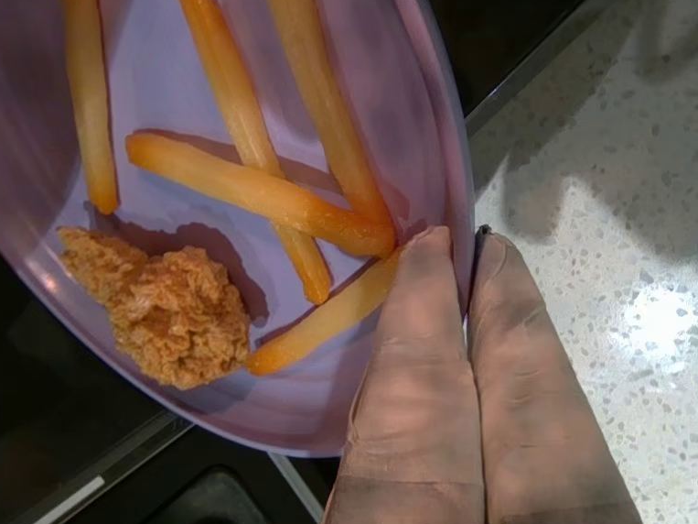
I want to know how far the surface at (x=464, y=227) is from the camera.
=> It's 12.2 centimeters away.
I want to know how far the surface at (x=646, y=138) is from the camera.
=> It's 17.9 centimeters away.
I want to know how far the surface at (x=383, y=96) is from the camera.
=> It's 14.3 centimeters away.
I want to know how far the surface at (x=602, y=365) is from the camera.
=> It's 20.9 centimeters away.
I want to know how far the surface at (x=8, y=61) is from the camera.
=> It's 19.9 centimeters away.
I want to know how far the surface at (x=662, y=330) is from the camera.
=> It's 19.3 centimeters away.
